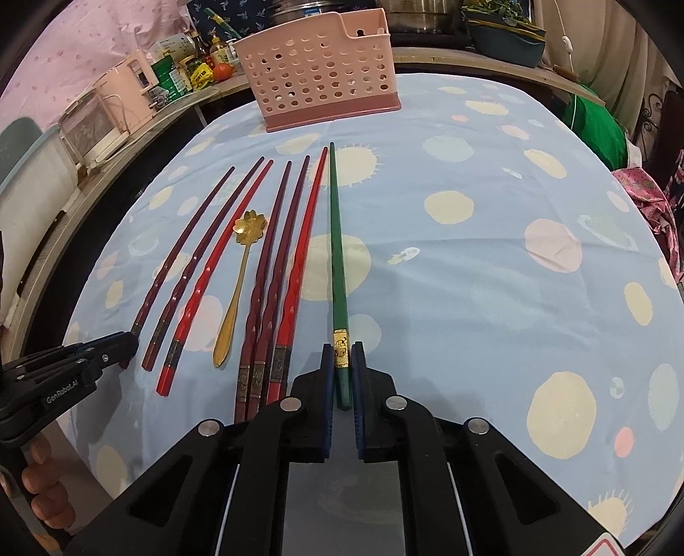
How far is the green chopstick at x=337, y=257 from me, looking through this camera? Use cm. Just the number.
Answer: 16.0
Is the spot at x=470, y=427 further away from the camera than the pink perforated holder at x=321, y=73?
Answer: No
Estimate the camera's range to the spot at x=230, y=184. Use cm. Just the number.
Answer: 24.6
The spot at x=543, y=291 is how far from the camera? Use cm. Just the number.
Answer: 12.0
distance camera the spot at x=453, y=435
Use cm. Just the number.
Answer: 6.7
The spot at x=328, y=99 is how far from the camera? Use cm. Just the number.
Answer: 26.7
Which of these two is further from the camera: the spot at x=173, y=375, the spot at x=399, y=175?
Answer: spot at x=399, y=175
